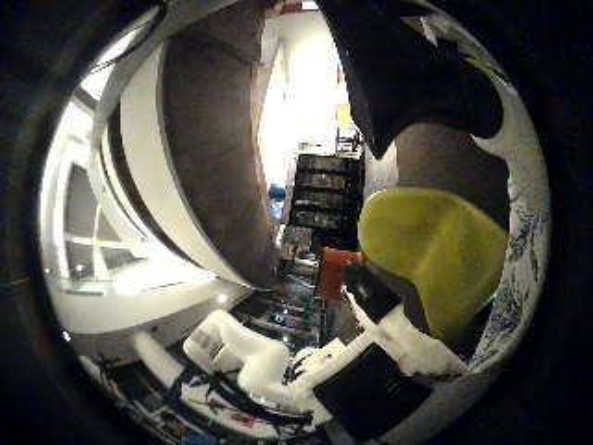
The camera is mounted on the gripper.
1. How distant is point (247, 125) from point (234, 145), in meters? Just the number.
0.48
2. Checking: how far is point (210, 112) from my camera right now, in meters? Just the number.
1.25
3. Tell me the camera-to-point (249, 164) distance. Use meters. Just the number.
2.41
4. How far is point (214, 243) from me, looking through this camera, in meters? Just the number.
1.97
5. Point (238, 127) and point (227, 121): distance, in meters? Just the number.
0.27
